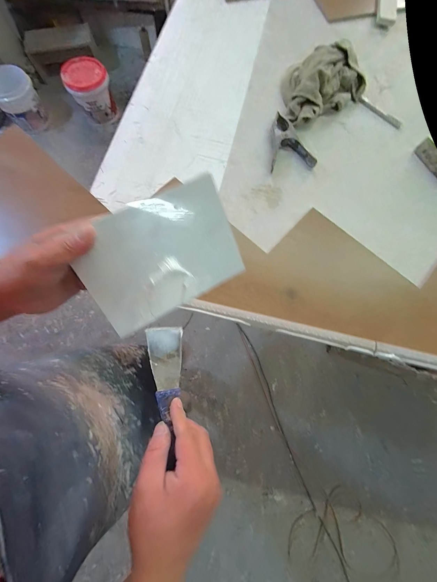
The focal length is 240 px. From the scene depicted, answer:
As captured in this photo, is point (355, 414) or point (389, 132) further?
point (355, 414)

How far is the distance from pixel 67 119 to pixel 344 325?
230.5 cm

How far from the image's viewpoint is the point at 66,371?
45.0 cm

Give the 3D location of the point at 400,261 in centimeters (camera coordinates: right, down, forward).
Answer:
(39.3, -6.4, 52.0)

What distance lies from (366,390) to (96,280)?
1.534 meters

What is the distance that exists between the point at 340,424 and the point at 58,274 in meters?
1.502

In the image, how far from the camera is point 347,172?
1.928 feet

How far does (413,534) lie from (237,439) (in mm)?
980

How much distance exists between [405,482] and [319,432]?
0.448 m

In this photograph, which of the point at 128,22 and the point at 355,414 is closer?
the point at 355,414

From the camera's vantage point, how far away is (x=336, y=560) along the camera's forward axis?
114.9 cm

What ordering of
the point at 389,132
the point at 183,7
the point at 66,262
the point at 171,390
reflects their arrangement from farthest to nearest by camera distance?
1. the point at 183,7
2. the point at 389,132
3. the point at 171,390
4. the point at 66,262

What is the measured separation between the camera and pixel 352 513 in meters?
1.193

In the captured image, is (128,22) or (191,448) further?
(128,22)

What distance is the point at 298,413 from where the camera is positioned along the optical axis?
4.203 feet

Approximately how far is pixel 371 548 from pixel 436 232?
1517 millimetres

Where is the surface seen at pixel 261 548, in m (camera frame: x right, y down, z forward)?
(0.209, 1.238, 1.156)

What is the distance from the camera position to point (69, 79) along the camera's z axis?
1.499 meters

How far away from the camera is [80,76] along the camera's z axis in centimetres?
152.0

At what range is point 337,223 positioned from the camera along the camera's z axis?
0.551m

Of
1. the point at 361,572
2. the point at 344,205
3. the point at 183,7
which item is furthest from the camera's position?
the point at 361,572

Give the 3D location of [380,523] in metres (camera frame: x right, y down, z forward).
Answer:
(0.796, 1.148, 1.184)

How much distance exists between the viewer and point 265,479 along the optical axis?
1.216m
